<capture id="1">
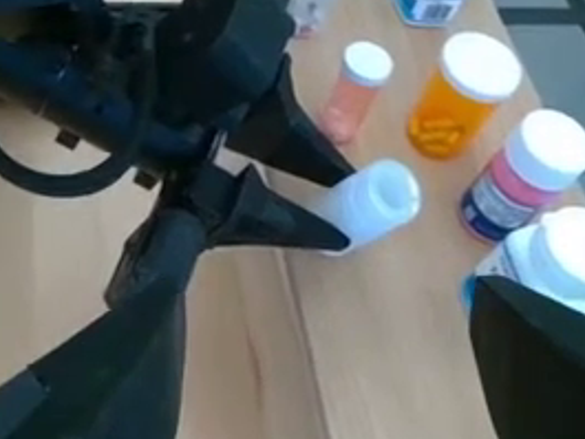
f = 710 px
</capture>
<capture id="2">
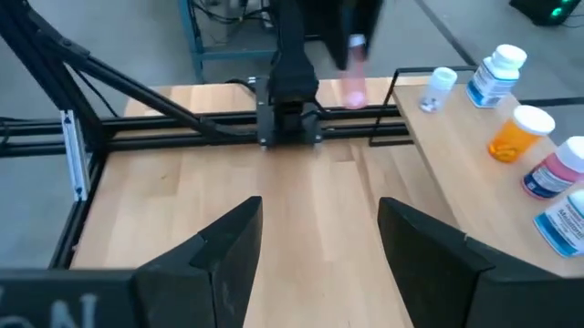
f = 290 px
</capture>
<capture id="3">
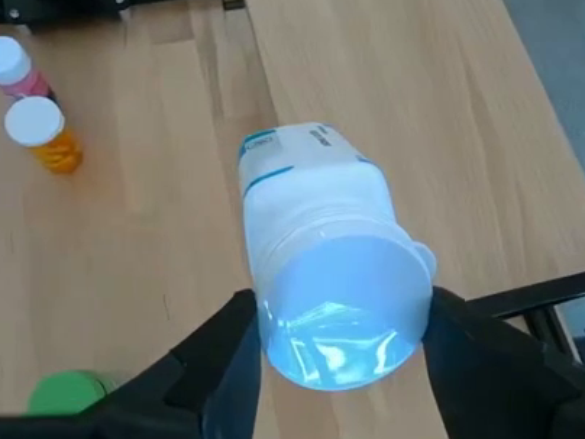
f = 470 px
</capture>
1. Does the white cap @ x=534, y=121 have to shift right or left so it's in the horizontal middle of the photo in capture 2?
Left
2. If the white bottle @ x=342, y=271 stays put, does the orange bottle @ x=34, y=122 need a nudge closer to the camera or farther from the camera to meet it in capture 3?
Closer
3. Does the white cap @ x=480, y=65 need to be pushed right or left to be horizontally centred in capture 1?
Left
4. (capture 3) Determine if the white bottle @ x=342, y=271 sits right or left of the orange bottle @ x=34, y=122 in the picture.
Right
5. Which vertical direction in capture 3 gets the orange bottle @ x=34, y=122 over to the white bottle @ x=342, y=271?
Down
